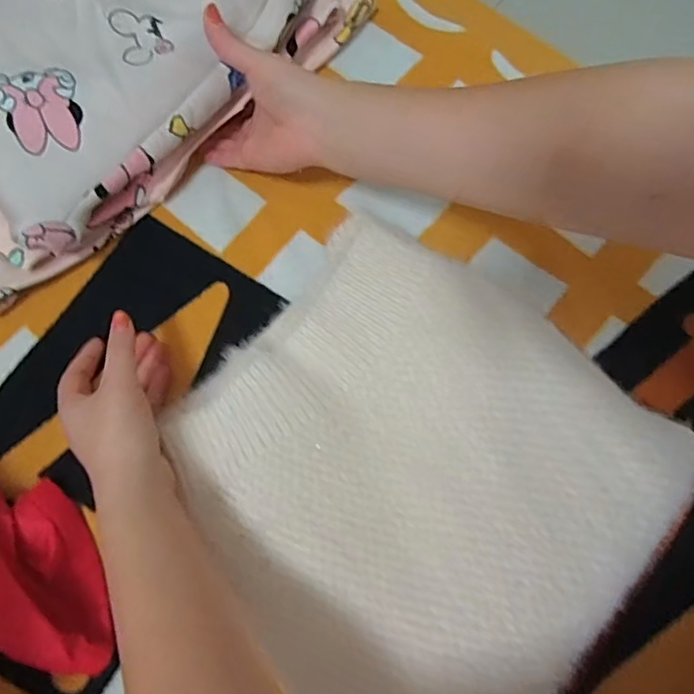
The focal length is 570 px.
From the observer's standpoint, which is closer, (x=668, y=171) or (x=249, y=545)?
(x=668, y=171)

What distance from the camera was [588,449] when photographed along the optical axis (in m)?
0.370

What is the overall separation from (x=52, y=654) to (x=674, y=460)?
39.9 centimetres

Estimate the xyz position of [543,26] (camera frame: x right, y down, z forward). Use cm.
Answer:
(45.6, -76.6, 142.0)

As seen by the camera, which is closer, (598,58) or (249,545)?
(249,545)

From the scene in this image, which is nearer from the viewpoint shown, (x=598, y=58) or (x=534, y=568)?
(x=534, y=568)

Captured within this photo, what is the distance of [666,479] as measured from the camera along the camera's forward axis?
376mm

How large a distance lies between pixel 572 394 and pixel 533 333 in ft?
0.153

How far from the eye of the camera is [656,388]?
18.15 inches

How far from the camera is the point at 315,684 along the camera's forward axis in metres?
0.320

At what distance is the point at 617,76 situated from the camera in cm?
28.7

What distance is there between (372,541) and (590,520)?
126mm

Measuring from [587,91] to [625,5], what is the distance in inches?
52.26

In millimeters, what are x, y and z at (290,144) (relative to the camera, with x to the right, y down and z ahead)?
(-41, -141, 390)

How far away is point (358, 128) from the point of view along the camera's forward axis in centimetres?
35.3

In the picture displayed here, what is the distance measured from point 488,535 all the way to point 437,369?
10.3 centimetres

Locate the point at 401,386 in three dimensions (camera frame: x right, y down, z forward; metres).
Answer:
(0.032, 0.025, 0.382)

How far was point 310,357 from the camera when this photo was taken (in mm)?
385

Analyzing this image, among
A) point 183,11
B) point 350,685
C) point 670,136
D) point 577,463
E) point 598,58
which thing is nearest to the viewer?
point 670,136

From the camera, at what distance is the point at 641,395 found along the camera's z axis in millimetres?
461

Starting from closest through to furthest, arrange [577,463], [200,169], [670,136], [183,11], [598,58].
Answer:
1. [670,136]
2. [577,463]
3. [183,11]
4. [200,169]
5. [598,58]

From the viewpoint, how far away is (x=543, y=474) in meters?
0.361

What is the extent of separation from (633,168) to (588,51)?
4.463 ft
